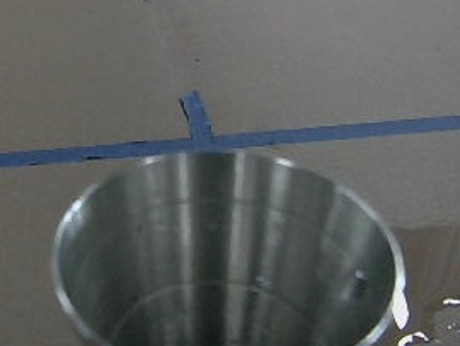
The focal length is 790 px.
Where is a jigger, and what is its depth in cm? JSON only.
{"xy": [227, 280], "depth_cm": 15.1}
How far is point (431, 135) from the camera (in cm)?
34.0
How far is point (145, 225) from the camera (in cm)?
14.6
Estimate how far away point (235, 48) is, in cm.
41.0
